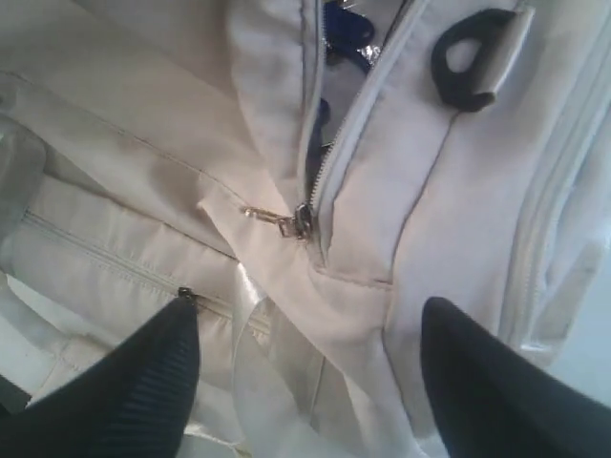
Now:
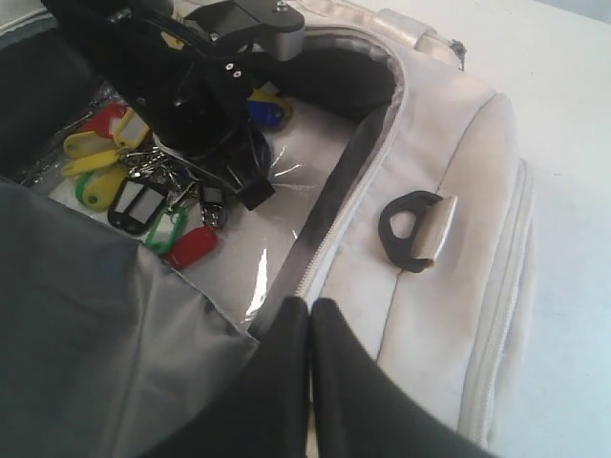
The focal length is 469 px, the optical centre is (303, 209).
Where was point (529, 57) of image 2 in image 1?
out of view
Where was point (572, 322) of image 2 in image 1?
out of view
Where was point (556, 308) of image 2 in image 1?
out of view
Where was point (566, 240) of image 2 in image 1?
out of view
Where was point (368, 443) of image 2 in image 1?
on the gripper
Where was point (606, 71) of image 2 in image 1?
out of view
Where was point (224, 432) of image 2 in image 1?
on the gripper
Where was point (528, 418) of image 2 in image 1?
out of view
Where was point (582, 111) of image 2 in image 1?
out of view
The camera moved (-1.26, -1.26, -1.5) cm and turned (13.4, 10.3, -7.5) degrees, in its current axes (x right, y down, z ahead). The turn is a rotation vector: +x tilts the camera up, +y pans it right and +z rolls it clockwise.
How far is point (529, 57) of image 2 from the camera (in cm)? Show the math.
Same point in image 1: out of view, so can't triangulate
Depth by eye ~ 53.1 cm
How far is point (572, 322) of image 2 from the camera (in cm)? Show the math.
Same point in image 1: out of view, so can't triangulate
Depth by eye ~ 38.4 cm
